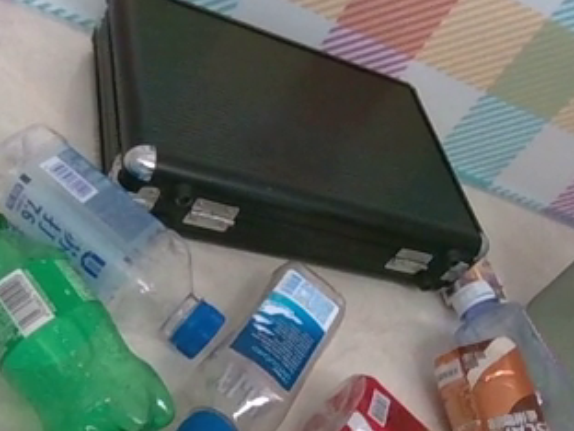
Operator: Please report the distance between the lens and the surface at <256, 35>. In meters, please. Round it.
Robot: 0.60 m.
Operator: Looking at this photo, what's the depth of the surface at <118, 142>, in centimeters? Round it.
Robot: 46 cm.
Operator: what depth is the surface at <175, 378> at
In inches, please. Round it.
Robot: 16 in.
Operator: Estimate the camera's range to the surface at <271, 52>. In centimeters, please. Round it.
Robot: 60 cm.
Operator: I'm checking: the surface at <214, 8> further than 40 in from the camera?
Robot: No.
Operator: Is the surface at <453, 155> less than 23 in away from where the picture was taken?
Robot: No.
